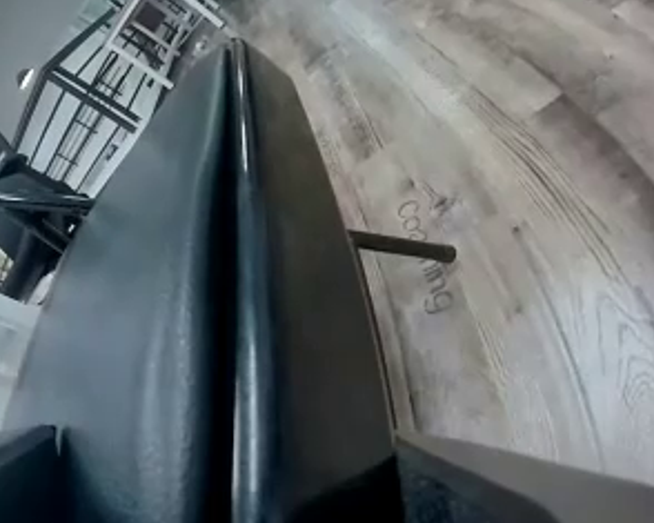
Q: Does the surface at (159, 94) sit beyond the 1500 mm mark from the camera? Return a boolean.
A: true
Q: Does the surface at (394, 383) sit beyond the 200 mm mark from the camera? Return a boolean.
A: true
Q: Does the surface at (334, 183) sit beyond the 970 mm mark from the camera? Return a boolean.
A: false
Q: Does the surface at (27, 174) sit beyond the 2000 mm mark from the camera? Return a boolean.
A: false
